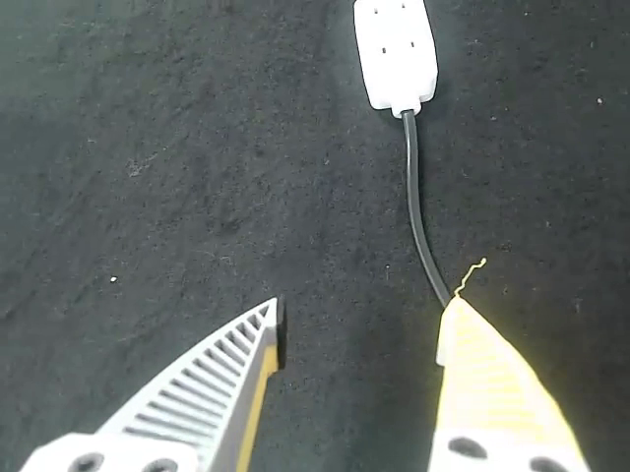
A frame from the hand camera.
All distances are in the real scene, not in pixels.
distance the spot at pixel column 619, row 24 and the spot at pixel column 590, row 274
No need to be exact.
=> around 0.12 m
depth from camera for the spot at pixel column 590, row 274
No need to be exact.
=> around 0.17 m
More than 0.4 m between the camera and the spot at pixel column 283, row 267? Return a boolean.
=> false
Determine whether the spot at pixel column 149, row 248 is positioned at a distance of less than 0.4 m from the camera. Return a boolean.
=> true
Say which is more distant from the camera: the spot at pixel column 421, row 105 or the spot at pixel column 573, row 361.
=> the spot at pixel column 421, row 105
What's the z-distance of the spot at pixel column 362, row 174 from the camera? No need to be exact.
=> around 0.19 m
